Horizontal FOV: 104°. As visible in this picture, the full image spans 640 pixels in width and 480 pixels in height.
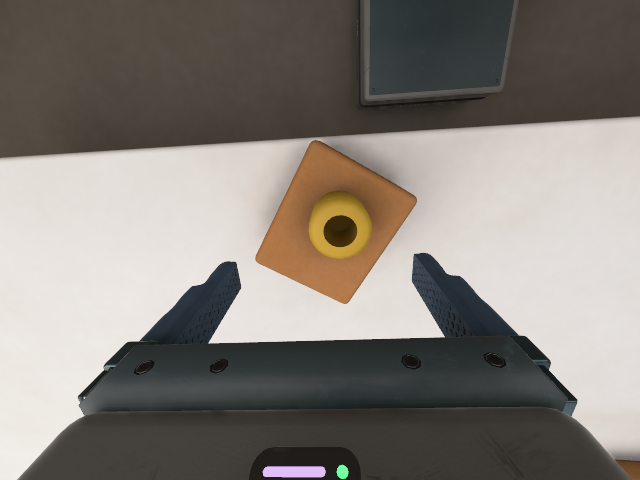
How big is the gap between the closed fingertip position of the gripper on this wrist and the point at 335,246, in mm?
113

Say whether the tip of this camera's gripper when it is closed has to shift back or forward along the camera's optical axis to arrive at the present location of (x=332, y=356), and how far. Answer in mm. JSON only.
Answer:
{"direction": "back", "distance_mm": 95}

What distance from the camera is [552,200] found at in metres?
0.43

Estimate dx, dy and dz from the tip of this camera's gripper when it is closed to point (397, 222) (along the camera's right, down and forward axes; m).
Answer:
(0.095, -0.042, 0.156)

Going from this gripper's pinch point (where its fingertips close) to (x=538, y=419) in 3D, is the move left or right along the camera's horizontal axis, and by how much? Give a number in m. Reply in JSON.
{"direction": "right", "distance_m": 0.040}

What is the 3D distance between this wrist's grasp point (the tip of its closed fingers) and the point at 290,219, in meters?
0.17

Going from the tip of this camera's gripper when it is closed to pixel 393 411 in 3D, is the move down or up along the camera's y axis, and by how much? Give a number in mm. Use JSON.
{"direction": "down", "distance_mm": 16}

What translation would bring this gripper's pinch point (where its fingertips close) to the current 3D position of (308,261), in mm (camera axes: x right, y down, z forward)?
(-18, 9, 180)

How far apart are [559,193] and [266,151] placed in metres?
0.49

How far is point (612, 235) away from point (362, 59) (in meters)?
0.75

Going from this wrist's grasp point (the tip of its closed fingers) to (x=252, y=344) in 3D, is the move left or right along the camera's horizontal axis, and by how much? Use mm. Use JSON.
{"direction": "left", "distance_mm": 22}

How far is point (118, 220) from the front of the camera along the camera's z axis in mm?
468

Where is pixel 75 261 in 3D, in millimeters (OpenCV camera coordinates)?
(-485, 43, 502)

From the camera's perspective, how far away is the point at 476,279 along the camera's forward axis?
488 millimetres

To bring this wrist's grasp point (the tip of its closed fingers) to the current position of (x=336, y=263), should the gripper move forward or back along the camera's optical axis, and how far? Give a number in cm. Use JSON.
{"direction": "forward", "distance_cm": 17.9}

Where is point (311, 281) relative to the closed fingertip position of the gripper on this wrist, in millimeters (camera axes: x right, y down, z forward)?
(-15, 38, 190)

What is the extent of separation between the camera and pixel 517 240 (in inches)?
17.99

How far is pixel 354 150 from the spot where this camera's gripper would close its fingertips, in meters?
0.30

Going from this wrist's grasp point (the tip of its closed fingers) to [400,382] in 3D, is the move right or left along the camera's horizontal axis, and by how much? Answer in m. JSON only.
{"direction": "right", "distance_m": 0.016}

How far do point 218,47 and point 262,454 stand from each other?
1267 mm
